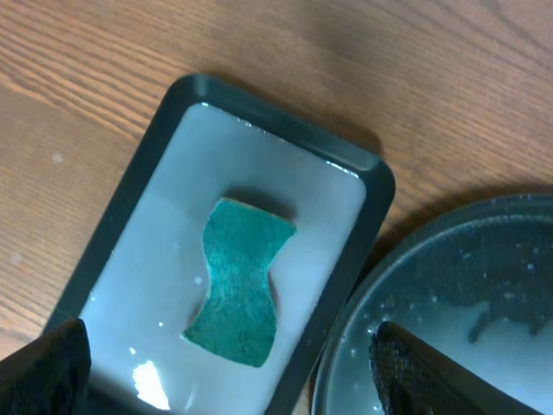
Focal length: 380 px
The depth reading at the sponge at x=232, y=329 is twenty-seven centimetres.
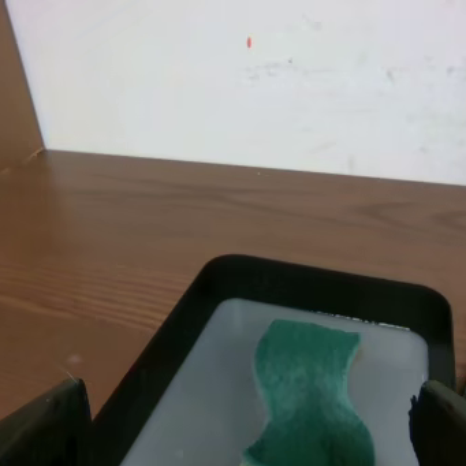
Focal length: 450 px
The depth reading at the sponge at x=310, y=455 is twenty-three centimetres.
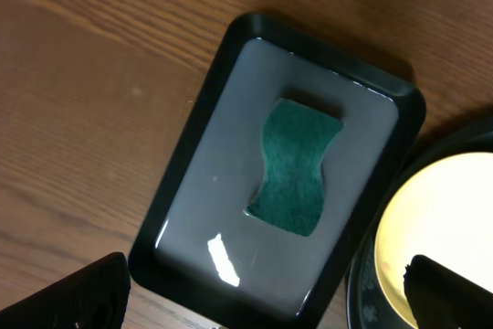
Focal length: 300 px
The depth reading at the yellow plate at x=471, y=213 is twenty-nine centimetres.
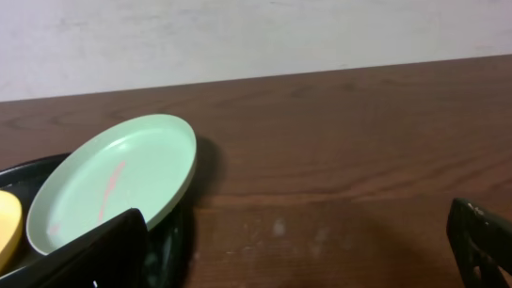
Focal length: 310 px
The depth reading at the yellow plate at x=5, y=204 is thirty-three centimetres.
